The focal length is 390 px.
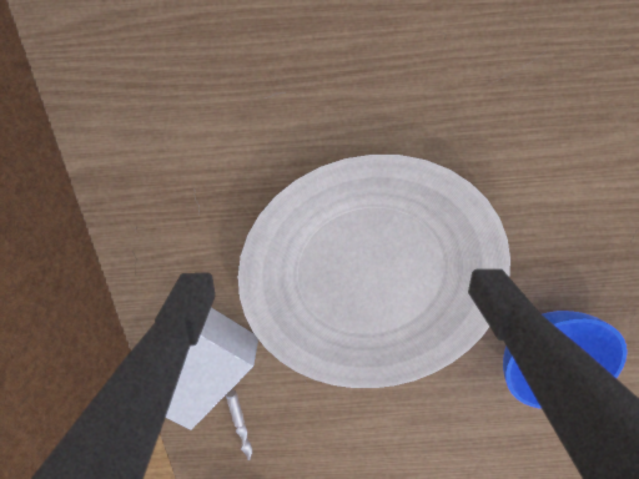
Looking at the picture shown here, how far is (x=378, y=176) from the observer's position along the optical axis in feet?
0.786

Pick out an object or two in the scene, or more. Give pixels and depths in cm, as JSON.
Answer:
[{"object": "plate", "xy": [370, 271], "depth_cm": 28.2}, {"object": "block", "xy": [211, 368], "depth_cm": 28.0}]

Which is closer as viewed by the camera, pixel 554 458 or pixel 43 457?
pixel 554 458

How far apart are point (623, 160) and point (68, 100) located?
1.148ft

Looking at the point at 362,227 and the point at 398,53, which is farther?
the point at 362,227

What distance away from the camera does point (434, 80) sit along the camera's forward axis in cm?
23.1

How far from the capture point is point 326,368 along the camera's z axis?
0.302 meters

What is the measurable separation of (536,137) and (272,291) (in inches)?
7.89

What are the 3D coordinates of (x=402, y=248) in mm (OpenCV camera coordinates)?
(58, 7, 274)

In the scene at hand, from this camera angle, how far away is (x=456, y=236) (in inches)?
10.41

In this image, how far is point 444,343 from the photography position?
0.969 feet

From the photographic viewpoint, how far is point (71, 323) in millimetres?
720

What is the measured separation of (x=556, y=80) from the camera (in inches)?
9.14

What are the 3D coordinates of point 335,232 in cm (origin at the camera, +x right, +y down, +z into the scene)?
(1.1, -0.5, 26.8)

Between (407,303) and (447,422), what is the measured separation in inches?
5.58

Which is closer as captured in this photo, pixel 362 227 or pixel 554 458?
pixel 362 227

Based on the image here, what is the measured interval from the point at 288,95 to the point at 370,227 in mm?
100

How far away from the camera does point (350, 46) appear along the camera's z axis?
0.223 metres
